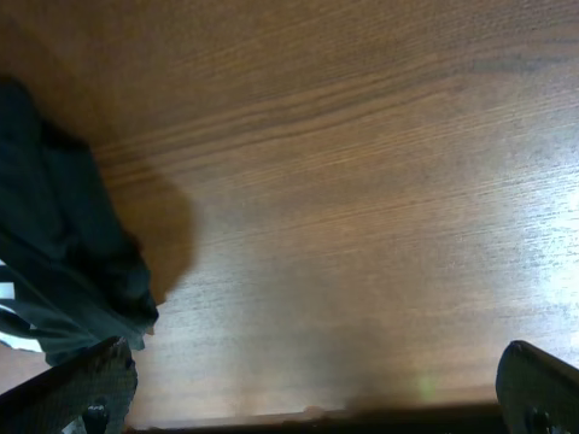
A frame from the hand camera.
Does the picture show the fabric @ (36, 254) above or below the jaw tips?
The fabric @ (36, 254) appears above the jaw tips in the picture.
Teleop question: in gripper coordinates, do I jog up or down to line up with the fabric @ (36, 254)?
For pointing at the fabric @ (36, 254), the required vertical shift in the end effector's frame is down.
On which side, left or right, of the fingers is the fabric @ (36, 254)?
To reach the fabric @ (36, 254), the hand has to go left.
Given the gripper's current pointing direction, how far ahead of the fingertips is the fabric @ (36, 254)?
Ignoring sideways offset, the fabric @ (36, 254) is ahead of the fingertips along the tool axis by 19.8 cm.
